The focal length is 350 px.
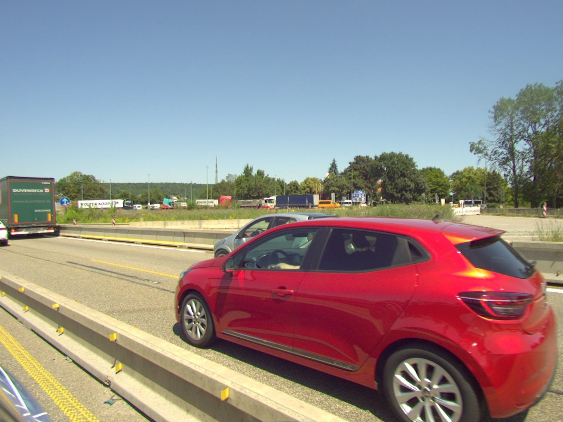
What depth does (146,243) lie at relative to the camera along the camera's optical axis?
16.9 metres

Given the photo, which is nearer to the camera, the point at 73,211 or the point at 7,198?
the point at 7,198

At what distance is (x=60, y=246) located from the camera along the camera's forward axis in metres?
18.4

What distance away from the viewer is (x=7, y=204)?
74.2 ft

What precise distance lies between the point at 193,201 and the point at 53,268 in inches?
2726

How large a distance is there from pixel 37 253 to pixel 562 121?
186 ft

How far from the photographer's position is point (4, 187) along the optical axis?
921 inches

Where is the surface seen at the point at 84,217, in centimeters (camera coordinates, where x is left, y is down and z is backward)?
(3007, 95, -5433)

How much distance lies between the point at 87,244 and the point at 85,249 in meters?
3.72

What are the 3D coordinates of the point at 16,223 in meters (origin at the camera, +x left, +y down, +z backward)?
(16.24, 0.75, -21.91)

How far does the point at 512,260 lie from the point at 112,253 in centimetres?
1488

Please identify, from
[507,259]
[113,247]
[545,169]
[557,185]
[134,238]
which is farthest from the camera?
[545,169]

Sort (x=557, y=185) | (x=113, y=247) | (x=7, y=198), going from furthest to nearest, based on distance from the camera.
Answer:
1. (x=557, y=185)
2. (x=7, y=198)
3. (x=113, y=247)

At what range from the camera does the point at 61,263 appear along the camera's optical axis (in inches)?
454

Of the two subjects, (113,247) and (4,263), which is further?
(113,247)

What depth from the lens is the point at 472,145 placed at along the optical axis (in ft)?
194

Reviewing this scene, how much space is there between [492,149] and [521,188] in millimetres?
8760

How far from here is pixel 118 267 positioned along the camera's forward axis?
10.3 metres

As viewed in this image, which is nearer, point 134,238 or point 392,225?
point 392,225

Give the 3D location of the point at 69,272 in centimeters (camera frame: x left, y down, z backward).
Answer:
(557, 157, -937)

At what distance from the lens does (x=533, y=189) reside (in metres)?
49.1

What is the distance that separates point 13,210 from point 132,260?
15460 millimetres

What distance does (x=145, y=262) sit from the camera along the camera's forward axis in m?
11.1
